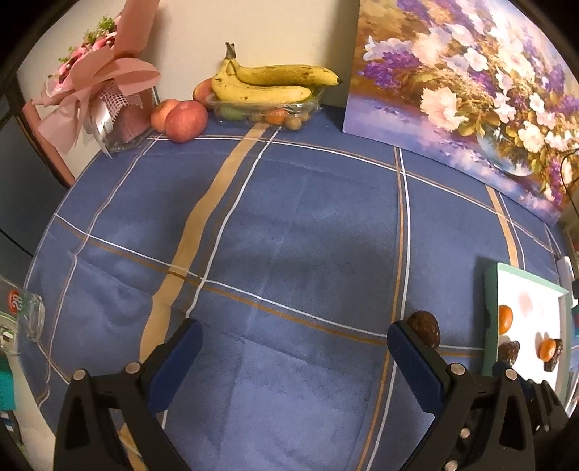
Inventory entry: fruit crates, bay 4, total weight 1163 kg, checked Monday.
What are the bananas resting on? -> The bananas are resting on a clear container that holds other fruit.
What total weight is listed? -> The listed total weight is 1163 kg.
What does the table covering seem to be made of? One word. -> Fabric
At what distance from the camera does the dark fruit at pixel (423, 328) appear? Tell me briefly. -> The distance between the lens and the dark fruit at pixel (423, 328) is 165 mm.
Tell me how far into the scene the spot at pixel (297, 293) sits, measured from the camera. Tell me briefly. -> Along the camera's viewing axis, the spot at pixel (297, 293) is 204 mm out.
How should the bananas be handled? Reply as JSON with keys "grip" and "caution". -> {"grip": "gentle, around the middle", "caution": "avoid squeezing, as they bruise easily"}
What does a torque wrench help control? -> How tightly a fastener is turned
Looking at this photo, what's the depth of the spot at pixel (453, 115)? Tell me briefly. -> Seen from the camera, the spot at pixel (453, 115) lies at a depth of 226 mm.
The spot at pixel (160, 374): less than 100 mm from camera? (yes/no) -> Yes.
